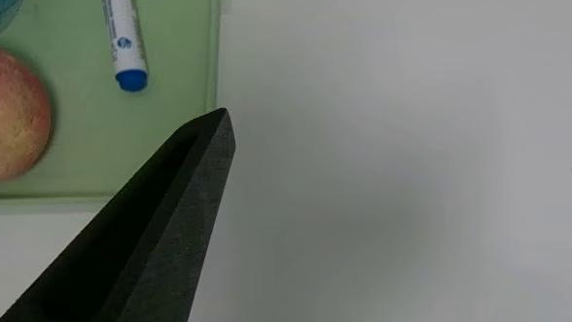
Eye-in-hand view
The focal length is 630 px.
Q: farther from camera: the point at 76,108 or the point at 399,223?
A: The point at 76,108
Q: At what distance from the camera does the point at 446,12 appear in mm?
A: 340 millimeters
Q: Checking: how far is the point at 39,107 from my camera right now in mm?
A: 347 millimeters
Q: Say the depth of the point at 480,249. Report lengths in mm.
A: 308 millimeters
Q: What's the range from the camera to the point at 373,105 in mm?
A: 338 millimeters
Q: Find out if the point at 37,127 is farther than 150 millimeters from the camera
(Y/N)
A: Y
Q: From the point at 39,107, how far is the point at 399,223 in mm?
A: 190 millimeters
